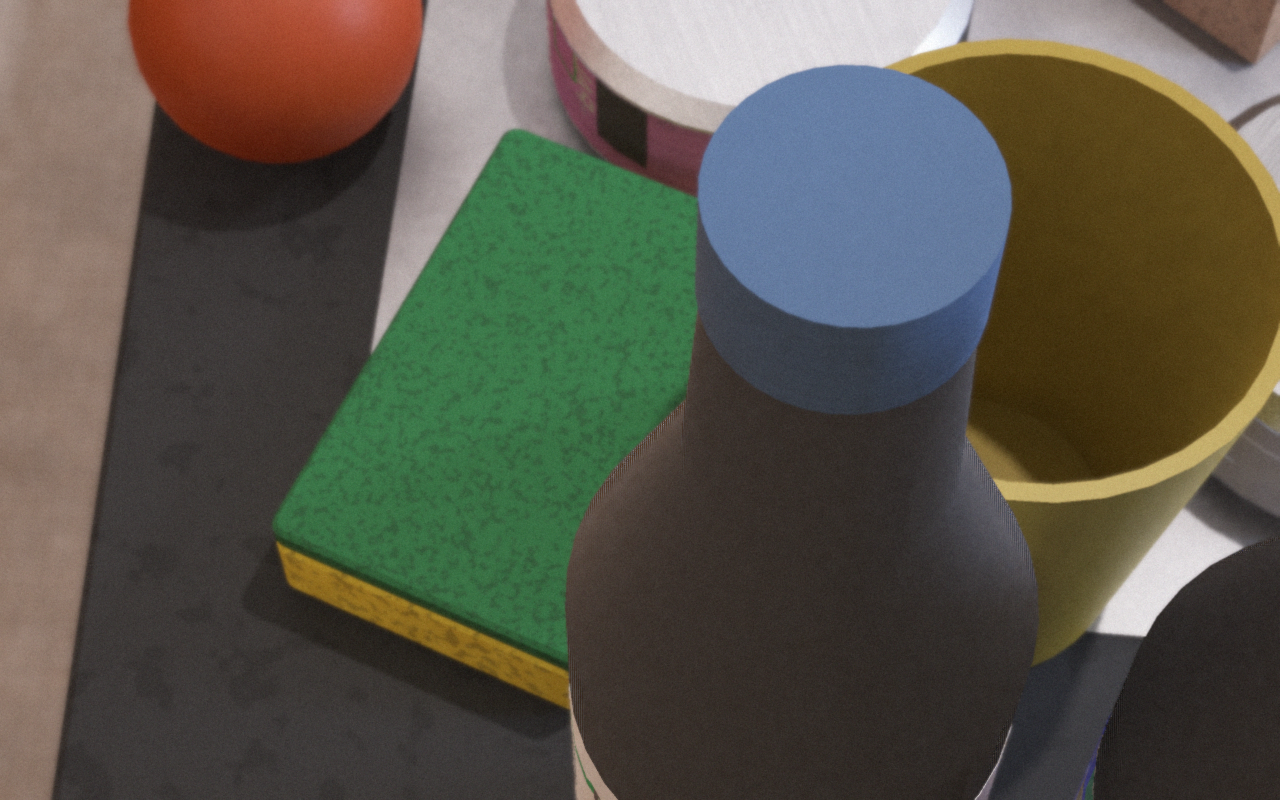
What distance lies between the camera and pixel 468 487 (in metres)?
0.466

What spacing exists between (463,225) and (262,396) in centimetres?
5.2

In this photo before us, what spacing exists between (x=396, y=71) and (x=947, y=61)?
12.5cm

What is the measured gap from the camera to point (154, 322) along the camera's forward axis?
512 mm

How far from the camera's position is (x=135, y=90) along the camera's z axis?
1.291 m

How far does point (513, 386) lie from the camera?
0.476m

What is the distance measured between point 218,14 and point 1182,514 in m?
0.202

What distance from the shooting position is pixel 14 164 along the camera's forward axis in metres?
1.270

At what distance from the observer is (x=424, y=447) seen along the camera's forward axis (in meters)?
0.470

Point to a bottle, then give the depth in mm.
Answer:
[815, 478], 272 mm

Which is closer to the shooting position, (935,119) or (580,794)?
(935,119)

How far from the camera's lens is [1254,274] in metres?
0.416

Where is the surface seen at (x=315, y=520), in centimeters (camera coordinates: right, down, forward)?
(-5.7, 2.1, 46.3)

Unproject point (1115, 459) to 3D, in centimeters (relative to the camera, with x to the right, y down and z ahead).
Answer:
(8.7, 1.1, 47.9)

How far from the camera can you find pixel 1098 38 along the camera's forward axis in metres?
0.544

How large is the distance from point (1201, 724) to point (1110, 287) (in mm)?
163

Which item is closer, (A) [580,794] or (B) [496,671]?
(A) [580,794]

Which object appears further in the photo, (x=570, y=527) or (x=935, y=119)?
(x=570, y=527)
